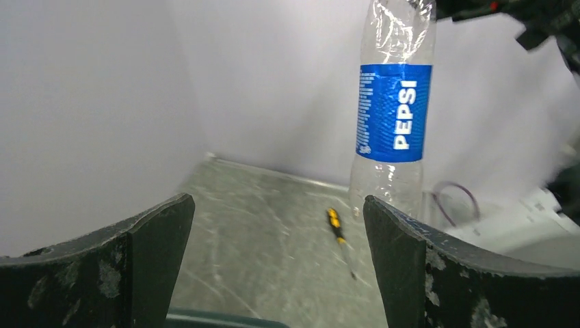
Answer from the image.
Is the spot at (x=227, y=308) nearer to the camera than the spot at (x=174, y=100), or the other way round? Reply in plain English.
The closer one is the spot at (x=227, y=308).
How long would a straight line from the spot at (x=287, y=147) to the spot at (x=227, y=308) be? Reply in plain English.
That's roughly 49.2 cm.
hey which is further back, the spot at (x=176, y=314) or the spot at (x=258, y=132)
Reply in plain English.
The spot at (x=258, y=132) is the more distant one.
Estimate the distance from the camera to the spot at (x=111, y=274). Reply in plain English.
Estimated at 8.2 cm.
what is distance between the spot at (x=227, y=25) and the spot at (x=111, y=274)
Reply in plain English.
They're about 77.3 cm apart.
What's the depth to the spot at (x=287, y=147)? Reply in plain English.
The depth is 94.2 cm.
What's the distance from my viewpoint to the spot at (x=227, y=25)? Reply in plain English.
It's 74.3 cm away.
Between the spot at (x=258, y=132) and the spot at (x=176, y=314), what's the distance? Reply in plain English.
Roughly 67.6 cm.
